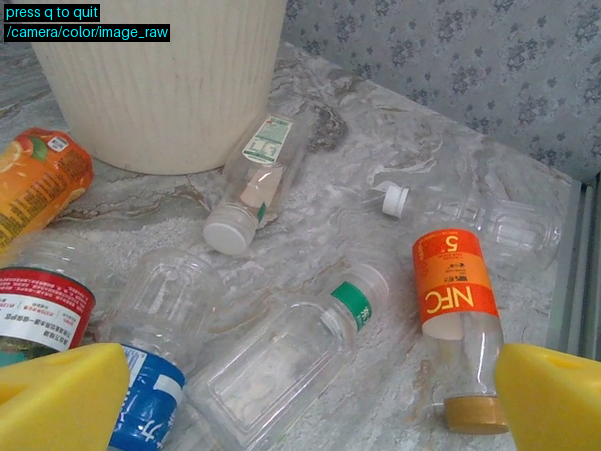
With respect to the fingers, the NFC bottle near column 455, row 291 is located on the right.
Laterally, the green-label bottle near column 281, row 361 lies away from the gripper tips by 1.6 cm left.
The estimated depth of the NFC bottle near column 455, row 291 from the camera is 27.6 cm.
